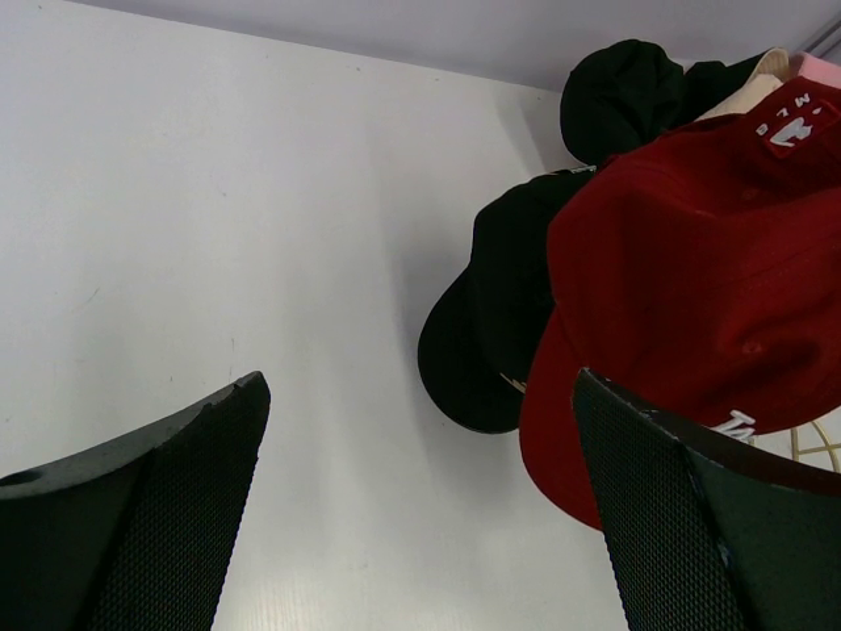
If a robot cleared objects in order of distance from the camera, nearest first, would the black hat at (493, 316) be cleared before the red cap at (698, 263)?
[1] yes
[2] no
[2] no
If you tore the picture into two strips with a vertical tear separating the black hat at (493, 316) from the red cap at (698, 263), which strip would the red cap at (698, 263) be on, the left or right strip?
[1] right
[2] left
[1] right
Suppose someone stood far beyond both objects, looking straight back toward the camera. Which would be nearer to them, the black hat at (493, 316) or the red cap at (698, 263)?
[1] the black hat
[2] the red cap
[1] the black hat
